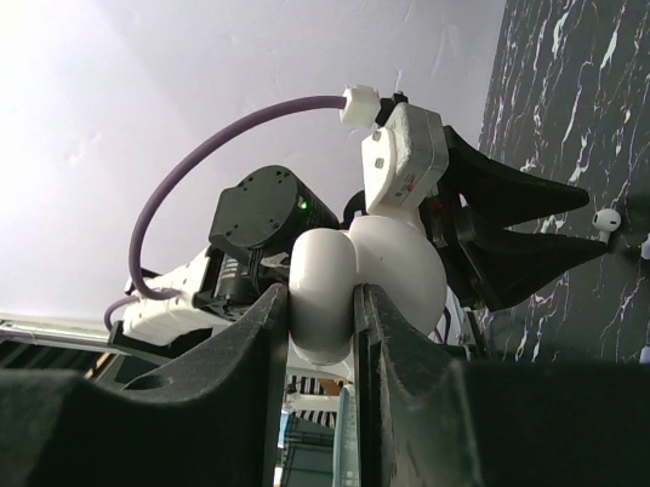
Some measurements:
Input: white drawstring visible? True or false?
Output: False.
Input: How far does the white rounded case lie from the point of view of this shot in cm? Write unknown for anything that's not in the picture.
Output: Roughly 15.2 centimetres.
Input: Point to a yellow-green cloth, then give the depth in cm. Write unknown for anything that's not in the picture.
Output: unknown
